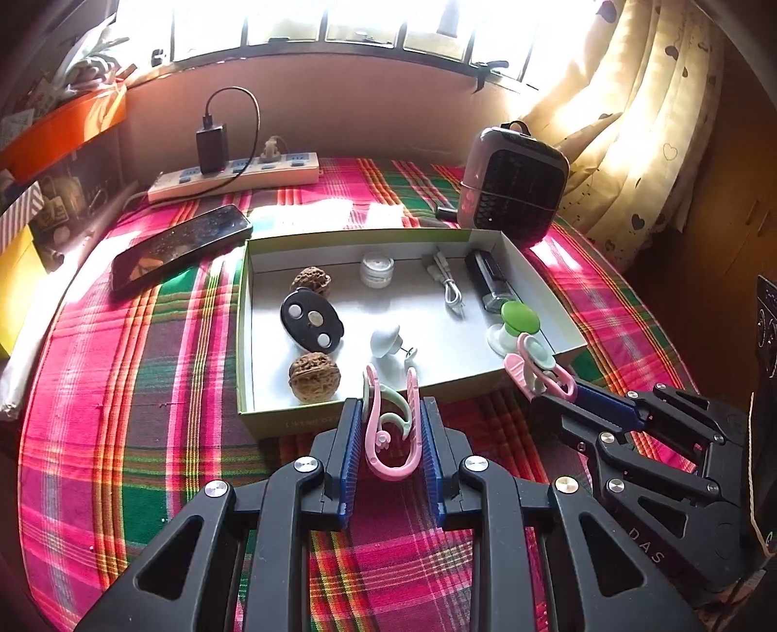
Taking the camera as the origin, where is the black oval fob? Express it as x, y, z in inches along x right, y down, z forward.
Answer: [-1.8, -0.2, 6.9]
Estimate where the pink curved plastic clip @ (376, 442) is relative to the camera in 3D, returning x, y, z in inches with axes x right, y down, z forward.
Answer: [-0.2, 1.6, 4.1]
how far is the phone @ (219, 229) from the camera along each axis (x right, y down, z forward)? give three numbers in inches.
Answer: [-6.6, -4.0, 10.0]
